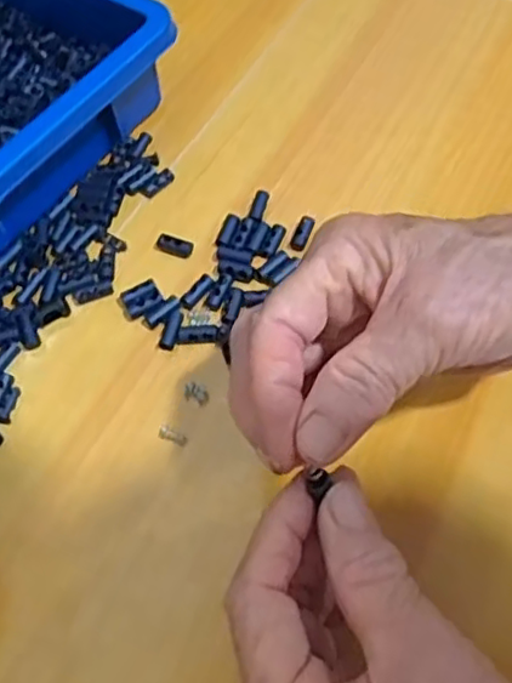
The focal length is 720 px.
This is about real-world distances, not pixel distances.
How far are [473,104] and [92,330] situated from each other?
9.85 inches

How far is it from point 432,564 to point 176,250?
0.617 feet

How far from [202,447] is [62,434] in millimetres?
64

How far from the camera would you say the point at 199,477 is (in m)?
0.33

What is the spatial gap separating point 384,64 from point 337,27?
5.0 cm

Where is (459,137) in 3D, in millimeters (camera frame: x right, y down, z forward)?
(116, -116, 393)

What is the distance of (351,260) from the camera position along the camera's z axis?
0.823 ft

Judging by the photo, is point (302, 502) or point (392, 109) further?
point (392, 109)

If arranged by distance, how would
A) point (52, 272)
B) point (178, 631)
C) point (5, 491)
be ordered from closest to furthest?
point (178, 631) < point (5, 491) < point (52, 272)

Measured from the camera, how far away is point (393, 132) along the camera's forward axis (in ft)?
1.29

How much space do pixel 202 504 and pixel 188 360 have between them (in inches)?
2.59

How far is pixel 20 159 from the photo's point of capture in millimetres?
337

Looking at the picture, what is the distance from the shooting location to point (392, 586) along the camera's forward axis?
23.3 cm

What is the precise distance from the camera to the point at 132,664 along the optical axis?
300 mm

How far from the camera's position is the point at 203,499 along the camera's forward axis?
32.2 centimetres

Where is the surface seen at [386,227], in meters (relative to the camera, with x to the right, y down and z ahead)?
(0.046, -0.041, 0.252)

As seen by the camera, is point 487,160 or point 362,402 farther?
point 487,160

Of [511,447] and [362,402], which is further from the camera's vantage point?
[511,447]

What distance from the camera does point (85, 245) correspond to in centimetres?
38.4

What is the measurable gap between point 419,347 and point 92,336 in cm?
18.5

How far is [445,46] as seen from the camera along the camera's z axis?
42.5 cm

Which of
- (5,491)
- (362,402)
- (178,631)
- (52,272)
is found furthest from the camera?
(52,272)

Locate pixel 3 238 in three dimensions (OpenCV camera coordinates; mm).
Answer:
(-134, -57, 388)
